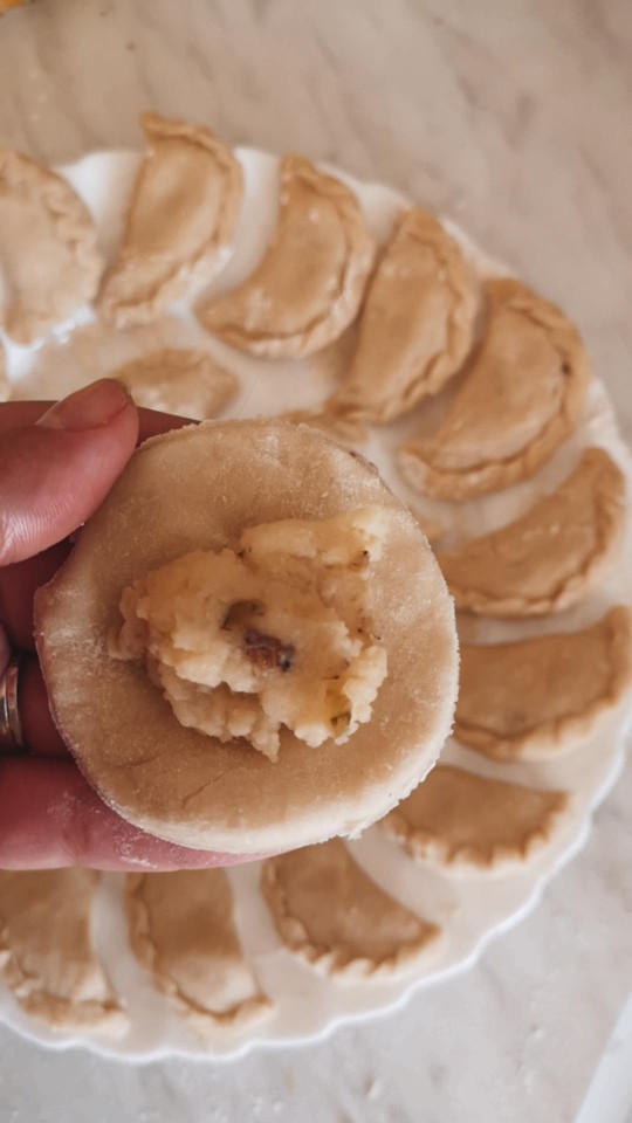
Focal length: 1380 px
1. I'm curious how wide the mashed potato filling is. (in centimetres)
4.5 centimetres.
